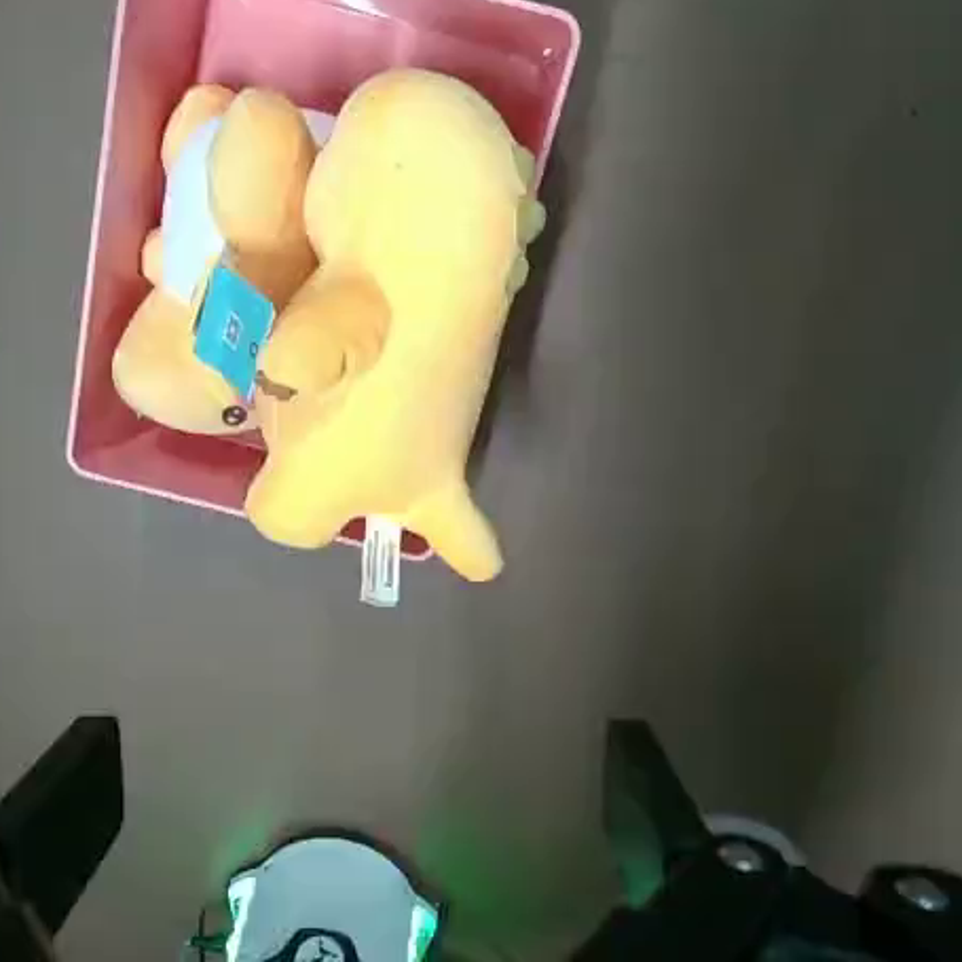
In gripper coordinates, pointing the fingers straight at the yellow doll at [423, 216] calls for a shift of 10 mm right and 139 mm up.
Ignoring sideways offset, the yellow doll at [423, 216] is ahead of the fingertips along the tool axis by 256 mm.
